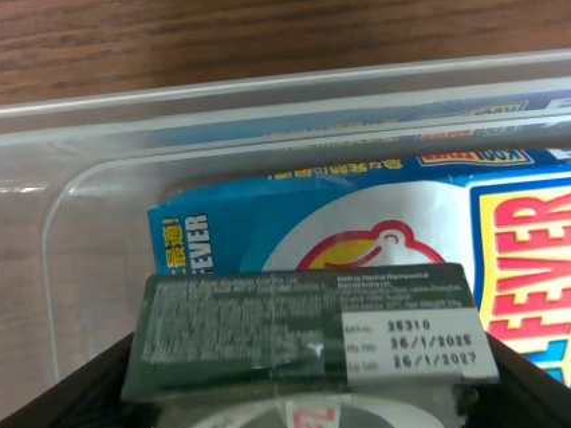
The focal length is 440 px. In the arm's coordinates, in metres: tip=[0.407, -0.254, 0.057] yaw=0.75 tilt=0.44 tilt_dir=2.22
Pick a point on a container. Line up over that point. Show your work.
Container: at (12, 189)
Where the gripper would land: (293, 351)
Gap right in the image ≈ -0.099 m
Gap up in the image ≈ 0.035 m
Image right, in the arm's axes = (cos(yaw), sin(yaw)) = (cos(0.75), sin(0.75)) = (0.732, 0.682)
Image up, in the arm's axes = (-sin(yaw), cos(yaw)) = (-0.682, 0.732)
Move = gap right * image right + gap up * image up = -0.099 * (0.732, 0.682) + 0.035 * (-0.682, 0.732) = (-0.096, -0.042) m
Target = tip + move = (0.407, -0.254) + (-0.096, -0.042) = (0.311, -0.296) m
Length of the move = sqrt((-0.096)^2 + (-0.042)^2) = 0.105 m
Lined up before the move (within 0.02 m)? 0.105 >= 0.02, so no
